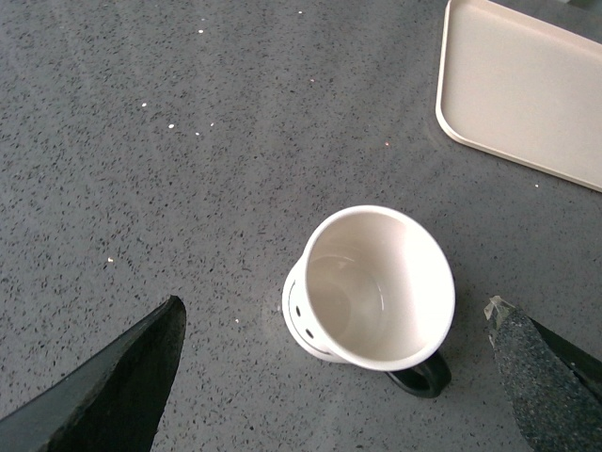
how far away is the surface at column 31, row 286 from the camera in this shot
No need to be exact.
around 25 centimeters

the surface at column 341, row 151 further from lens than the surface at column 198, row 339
yes

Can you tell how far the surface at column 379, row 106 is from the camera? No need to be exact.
around 37 centimeters

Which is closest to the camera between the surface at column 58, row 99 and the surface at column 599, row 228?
the surface at column 58, row 99

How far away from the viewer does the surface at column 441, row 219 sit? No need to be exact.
around 34 centimeters

